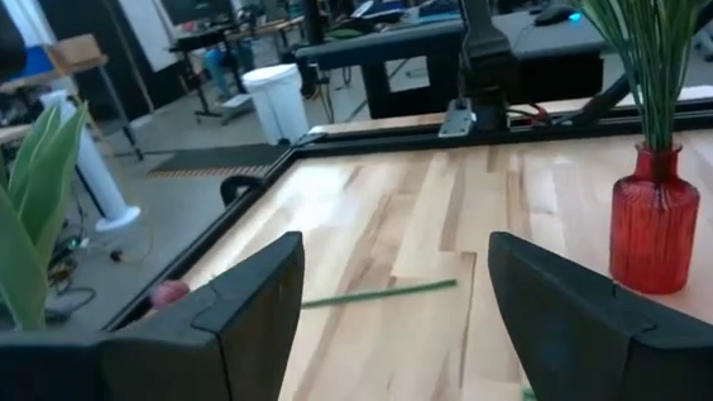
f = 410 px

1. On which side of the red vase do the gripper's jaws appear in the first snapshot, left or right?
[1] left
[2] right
1
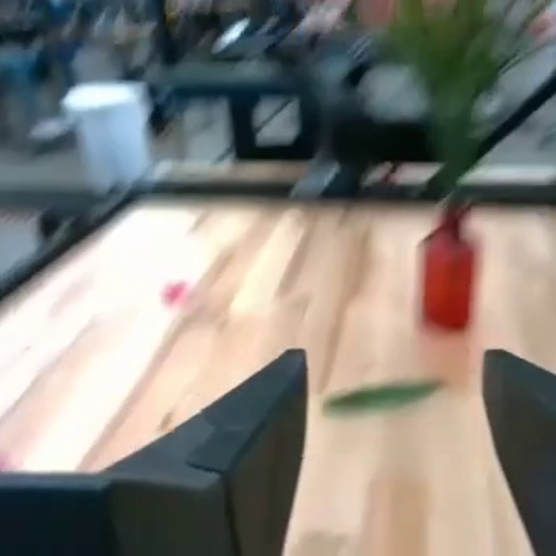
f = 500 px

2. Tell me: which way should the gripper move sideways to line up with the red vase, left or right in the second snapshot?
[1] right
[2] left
1
